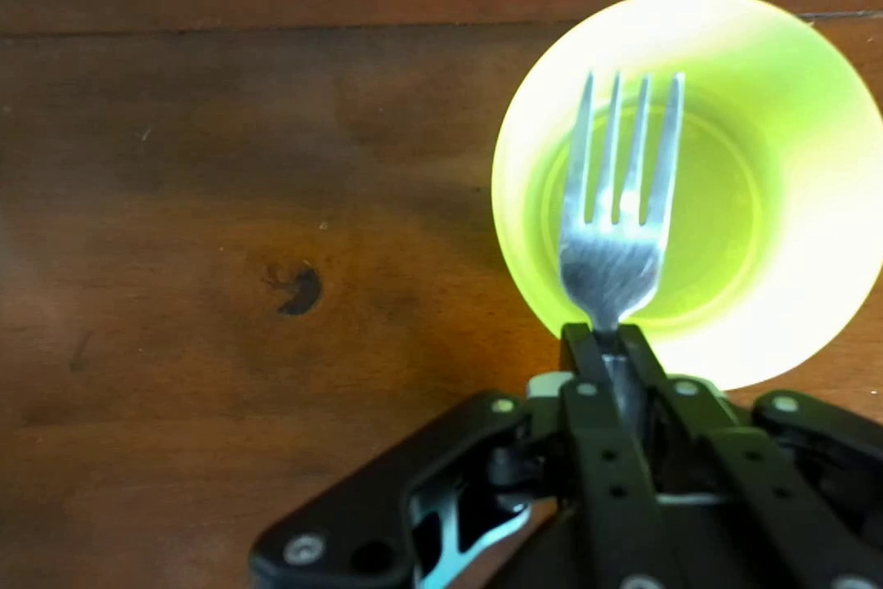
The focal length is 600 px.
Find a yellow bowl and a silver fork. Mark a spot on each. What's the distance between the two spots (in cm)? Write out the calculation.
Yellow bowl: pixel (783, 207), depth ≈ 21.3 cm
Silver fork: pixel (612, 252), depth ≈ 17.1 cm
Difference across the image ≈ 7.1 cm
Depth difference = 21.3 - 17.1 = 4.2 cm
Straight-line distance = sqrt(difference across the image^2 + depth difference^2) = sqrt(7.1^2 + 4.2^2) = 8.2 cm
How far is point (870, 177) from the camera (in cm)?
18.8
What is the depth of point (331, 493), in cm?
9.6
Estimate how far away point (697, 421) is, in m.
0.114
